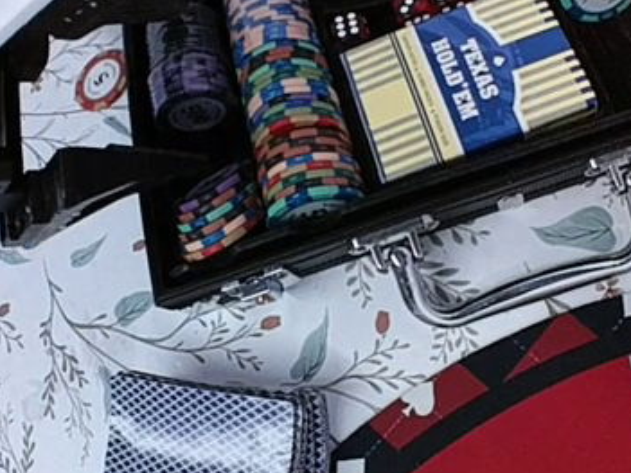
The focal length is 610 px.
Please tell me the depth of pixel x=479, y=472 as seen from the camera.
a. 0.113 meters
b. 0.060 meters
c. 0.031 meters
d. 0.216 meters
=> d
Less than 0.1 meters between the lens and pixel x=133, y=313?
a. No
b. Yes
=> a
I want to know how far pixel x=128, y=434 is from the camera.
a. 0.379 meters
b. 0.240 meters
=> b
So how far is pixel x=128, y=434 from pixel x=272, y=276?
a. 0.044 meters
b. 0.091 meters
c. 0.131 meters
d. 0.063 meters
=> b
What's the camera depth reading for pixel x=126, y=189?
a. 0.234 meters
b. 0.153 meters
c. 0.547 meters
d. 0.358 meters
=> a
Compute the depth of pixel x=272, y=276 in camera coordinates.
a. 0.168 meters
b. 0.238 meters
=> b
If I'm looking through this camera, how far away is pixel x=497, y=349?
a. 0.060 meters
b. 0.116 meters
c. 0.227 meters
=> c
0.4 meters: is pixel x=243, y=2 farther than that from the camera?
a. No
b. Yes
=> a
